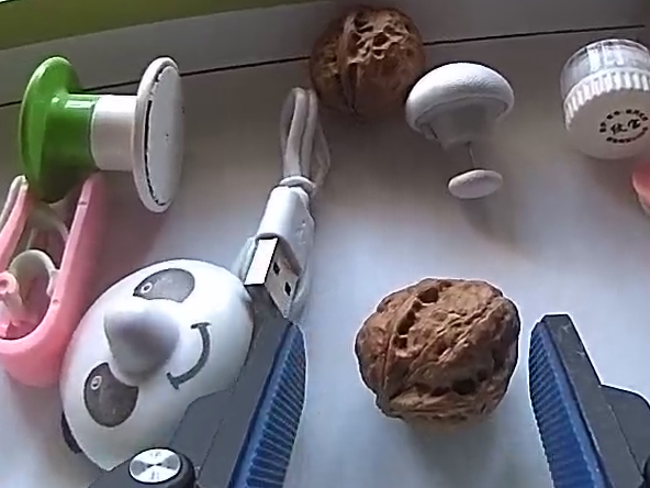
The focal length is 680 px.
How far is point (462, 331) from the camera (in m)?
0.111
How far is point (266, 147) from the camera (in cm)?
16.4
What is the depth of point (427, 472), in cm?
12.1
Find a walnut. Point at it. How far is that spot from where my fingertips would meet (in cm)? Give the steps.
Where the fingertips would meet: pixel (413, 340), depth ≈ 13.1 cm
Walnut: pixel (435, 346), depth ≈ 11.0 cm
Ahead = object depth - fingertip depth = 11.0 - 13.1 = -2.1 cm
Right of the fingertips ≈ 0.4 cm
Down from the fingertips ≈ -0.4 cm
Straight-line distance = √(ahead² + right² + down²) = √((-2.1)² + 0.4² + (-0.4)²) = 2.2 cm
